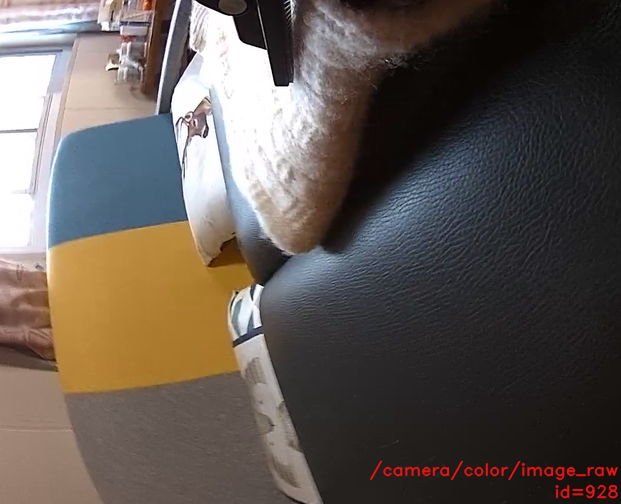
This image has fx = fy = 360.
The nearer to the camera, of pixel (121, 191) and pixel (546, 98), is pixel (546, 98).
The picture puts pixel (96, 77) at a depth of 122.5 cm.
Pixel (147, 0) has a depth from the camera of 105.3 cm.
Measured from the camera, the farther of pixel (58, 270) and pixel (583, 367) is pixel (58, 270).
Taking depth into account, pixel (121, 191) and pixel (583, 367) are 96.0 cm apart.
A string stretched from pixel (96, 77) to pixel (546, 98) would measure 166.6 cm.
